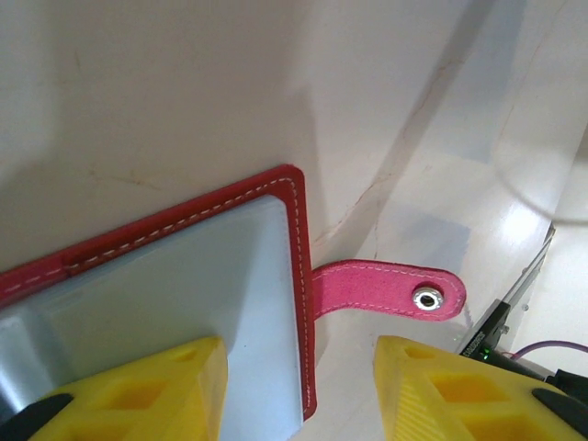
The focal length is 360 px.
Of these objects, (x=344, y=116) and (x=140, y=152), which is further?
(x=344, y=116)

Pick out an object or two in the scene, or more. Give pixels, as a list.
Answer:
- pale clear sleeve (185,313)

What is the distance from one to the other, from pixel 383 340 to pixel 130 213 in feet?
0.209

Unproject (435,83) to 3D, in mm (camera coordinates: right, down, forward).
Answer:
(52, -50, 132)

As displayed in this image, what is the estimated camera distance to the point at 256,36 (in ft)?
0.239

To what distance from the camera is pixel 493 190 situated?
0.235 m

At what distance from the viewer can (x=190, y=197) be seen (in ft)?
0.246

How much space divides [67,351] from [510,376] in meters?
0.083

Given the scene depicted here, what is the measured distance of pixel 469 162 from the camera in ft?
0.605

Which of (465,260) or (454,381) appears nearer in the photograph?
(454,381)

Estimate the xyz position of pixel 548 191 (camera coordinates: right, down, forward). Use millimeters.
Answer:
(278, -31, 391)

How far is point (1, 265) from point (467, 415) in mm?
77

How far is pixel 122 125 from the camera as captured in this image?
6.1cm

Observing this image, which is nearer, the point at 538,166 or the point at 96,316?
the point at 96,316

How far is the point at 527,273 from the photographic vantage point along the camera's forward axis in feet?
1.579

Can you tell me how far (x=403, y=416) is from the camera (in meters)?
0.072

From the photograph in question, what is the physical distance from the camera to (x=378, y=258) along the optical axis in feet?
0.482
